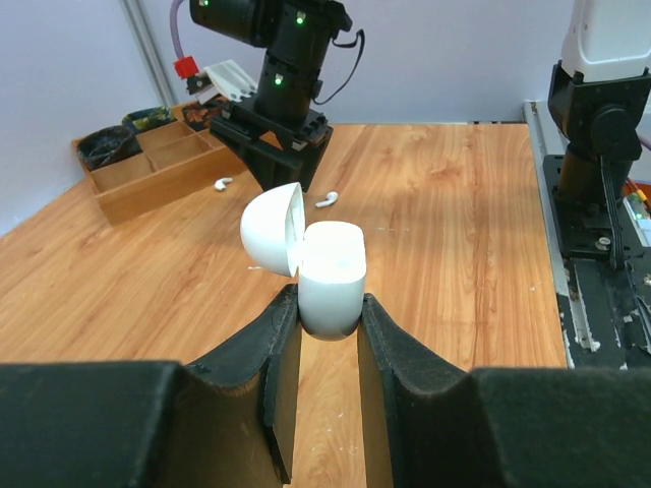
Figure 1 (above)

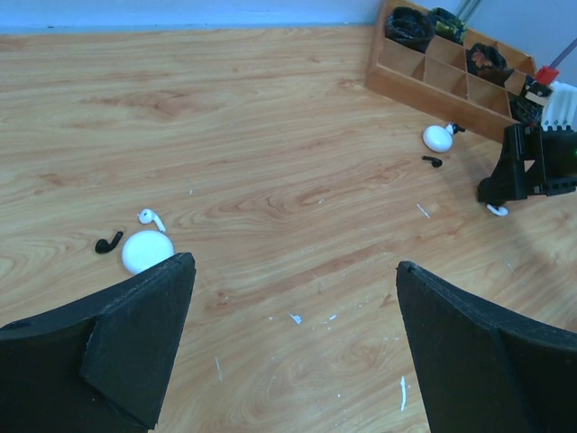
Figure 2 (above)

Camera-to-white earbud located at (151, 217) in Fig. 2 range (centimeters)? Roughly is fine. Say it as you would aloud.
thirty-eight centimetres
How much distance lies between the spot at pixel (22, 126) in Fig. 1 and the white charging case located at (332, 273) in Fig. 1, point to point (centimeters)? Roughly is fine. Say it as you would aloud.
seventy-one centimetres
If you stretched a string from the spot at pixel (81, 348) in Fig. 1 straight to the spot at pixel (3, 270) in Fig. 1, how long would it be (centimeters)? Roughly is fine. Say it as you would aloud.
twenty-two centimetres
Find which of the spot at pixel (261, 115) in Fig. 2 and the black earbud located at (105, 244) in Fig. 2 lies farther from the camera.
the spot at pixel (261, 115) in Fig. 2
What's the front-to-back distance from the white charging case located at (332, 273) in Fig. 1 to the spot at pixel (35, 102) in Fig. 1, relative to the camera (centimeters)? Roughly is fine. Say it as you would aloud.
fifty centimetres
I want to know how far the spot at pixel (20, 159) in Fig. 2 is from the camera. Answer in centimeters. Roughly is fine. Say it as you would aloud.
thirty-eight centimetres
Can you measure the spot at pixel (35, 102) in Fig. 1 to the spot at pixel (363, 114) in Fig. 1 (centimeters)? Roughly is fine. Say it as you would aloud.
fifty-six centimetres
